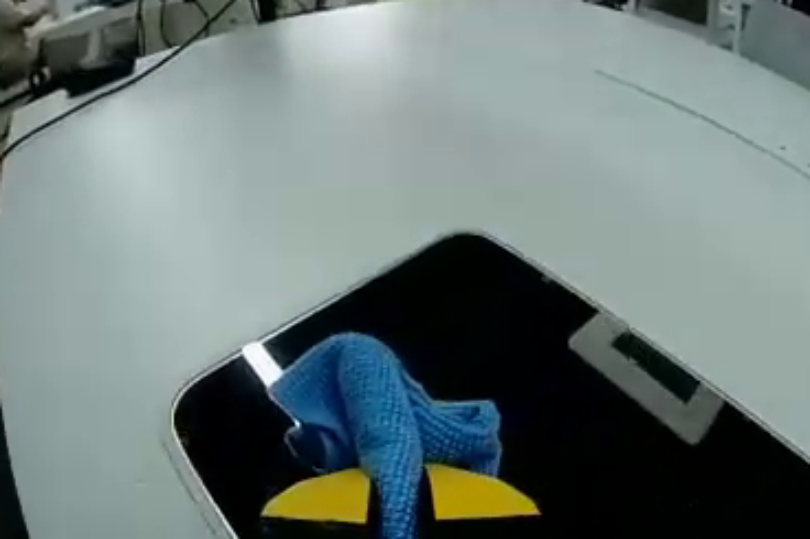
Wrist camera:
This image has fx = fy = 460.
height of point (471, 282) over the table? 0.0 cm.
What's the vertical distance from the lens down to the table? 13.2 cm.
